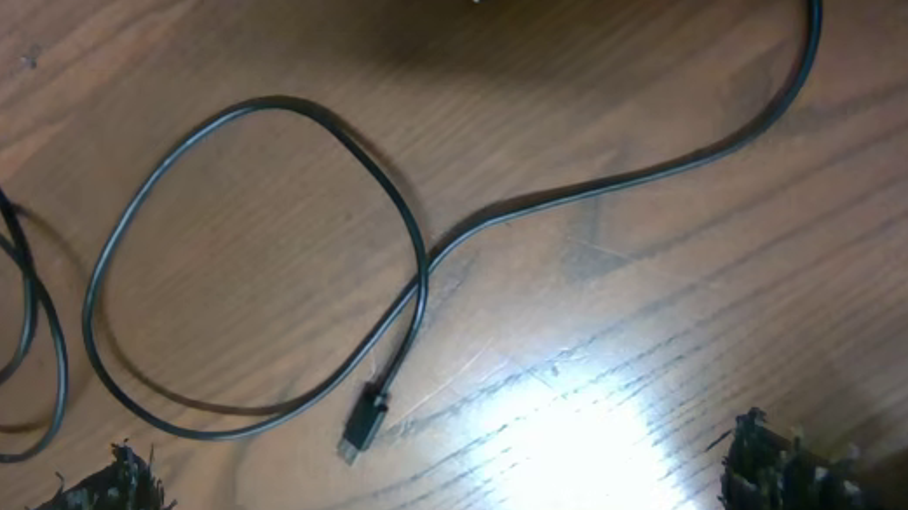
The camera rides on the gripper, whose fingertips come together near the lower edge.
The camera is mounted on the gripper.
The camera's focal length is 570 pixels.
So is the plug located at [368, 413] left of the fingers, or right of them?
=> I'm going with left.
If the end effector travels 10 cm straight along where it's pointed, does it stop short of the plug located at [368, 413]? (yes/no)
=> yes
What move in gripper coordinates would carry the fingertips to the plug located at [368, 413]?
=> The gripper should go 2.9 cm left, 10.5 cm down and 16.0 cm forward.
